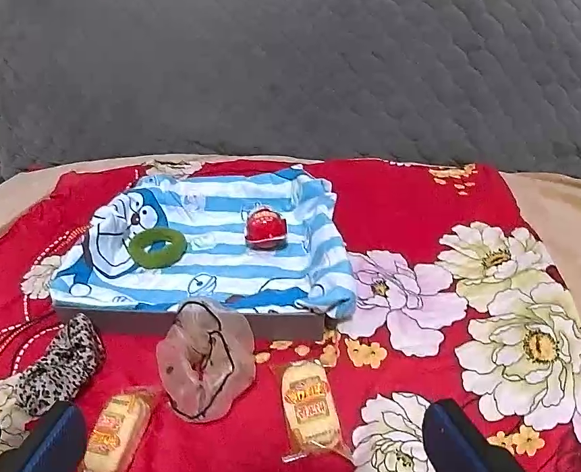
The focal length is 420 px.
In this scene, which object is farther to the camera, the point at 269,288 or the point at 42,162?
the point at 42,162

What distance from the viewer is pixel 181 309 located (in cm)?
36.3

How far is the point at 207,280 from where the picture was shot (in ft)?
1.552

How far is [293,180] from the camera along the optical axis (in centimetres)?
55.0

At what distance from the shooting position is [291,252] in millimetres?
507

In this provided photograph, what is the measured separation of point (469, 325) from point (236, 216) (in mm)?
341

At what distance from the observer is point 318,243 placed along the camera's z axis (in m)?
0.454

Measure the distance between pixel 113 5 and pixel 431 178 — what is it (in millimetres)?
677

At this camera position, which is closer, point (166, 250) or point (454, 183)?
point (166, 250)

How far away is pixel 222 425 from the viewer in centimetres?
31.6

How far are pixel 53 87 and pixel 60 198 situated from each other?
0.291m

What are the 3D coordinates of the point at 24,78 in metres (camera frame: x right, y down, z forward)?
(-0.579, -0.374, 0.741)

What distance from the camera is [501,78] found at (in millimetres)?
692

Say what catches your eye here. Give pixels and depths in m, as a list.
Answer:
- sheer scrunchie (204, 361): 0.343 m
- grey quilted headboard (329, 36): 0.697 m

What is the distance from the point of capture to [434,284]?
0.438m

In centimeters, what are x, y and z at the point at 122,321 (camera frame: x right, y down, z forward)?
(-17.7, 8.8, 40.4)

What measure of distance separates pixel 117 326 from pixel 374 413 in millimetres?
278

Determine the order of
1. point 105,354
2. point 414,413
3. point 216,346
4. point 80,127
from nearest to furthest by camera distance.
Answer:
point 414,413
point 216,346
point 105,354
point 80,127
